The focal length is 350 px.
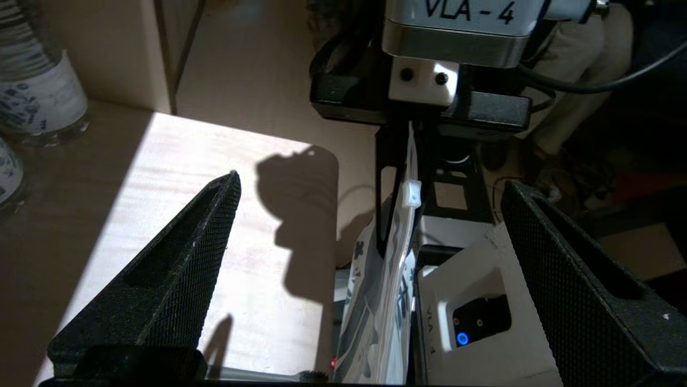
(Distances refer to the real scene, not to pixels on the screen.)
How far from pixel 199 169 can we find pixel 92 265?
0.122 m

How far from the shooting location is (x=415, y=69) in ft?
0.519

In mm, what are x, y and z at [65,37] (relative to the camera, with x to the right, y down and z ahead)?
(-233, -136, 290)

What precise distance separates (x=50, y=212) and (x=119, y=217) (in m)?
0.051

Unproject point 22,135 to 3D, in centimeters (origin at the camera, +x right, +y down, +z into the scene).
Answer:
(-27.3, -5.4, 29.5)

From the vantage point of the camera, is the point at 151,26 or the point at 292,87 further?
the point at 292,87

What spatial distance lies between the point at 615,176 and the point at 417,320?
6.280 ft

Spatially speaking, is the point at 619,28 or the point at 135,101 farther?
the point at 619,28

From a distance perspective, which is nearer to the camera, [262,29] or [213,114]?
[213,114]

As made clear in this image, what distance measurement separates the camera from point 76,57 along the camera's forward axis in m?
0.307

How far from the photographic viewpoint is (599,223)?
282 millimetres

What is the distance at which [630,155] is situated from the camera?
1823 mm

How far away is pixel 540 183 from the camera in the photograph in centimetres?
169.7

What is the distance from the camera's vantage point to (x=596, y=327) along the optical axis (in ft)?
0.244

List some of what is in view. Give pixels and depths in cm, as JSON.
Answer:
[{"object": "bag", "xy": [387, 301], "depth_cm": 15.5}, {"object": "bottles", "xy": [38, 91], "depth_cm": 26.9}]

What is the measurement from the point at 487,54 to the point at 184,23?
5.246 ft

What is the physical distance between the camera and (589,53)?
1261 mm

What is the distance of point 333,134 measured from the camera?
4.896ft
